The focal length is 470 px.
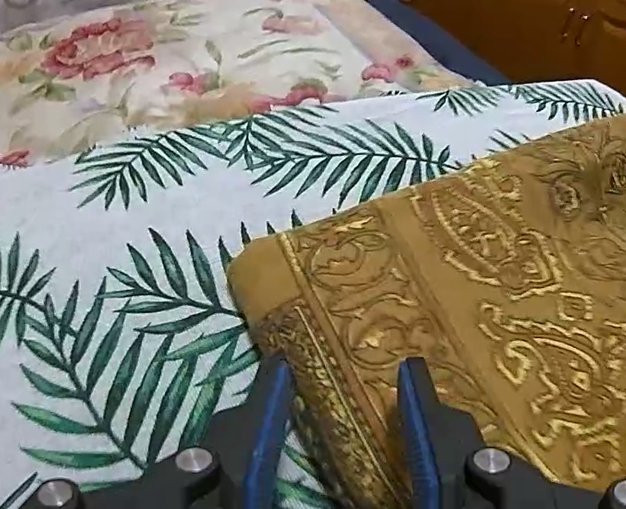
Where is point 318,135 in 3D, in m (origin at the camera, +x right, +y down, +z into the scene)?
(0.003, -0.063, 0.245)

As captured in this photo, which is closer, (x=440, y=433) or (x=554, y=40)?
(x=440, y=433)

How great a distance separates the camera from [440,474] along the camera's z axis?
76 millimetres

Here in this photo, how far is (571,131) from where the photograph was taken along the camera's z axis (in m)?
0.200

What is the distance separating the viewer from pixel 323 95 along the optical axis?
0.787m

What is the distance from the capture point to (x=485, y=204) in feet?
0.592

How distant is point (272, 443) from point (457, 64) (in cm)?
101.2

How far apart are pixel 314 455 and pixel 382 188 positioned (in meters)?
0.130

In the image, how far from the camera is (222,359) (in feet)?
0.519

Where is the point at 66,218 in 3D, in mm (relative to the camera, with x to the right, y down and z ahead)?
(-114, -16, 195)

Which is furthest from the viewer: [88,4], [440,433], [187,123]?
[88,4]

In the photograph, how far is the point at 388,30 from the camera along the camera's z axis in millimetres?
1032

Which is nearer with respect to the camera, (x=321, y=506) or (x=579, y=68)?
(x=321, y=506)

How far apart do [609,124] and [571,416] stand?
155mm

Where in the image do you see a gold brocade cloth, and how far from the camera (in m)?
[580, 353], 0.144 m

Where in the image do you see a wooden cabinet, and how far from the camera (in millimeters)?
(542, 10), 1205 millimeters

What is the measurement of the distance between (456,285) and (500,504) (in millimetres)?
101

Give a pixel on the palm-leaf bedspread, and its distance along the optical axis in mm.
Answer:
[8, 315], 159 mm

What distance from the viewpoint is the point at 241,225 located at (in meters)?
0.200

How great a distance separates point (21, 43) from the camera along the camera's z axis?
0.915 metres
